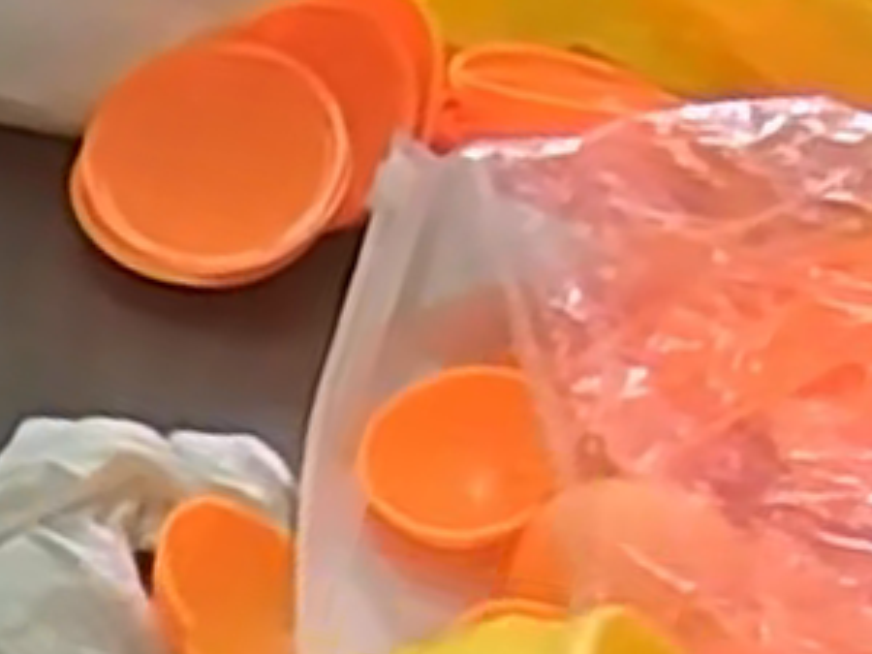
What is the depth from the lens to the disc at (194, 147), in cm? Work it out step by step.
Opposite edges: (72, 162), (350, 162)
Physical size parallel to the image plane ≈ 5.9 cm
Size in the image = 350 - 72 = 278 px
Focal length ≈ 2050 px
Distance from the camera = focal length * physical size / size in the image = 2050 * 5.9 / 278 = 43.5 cm
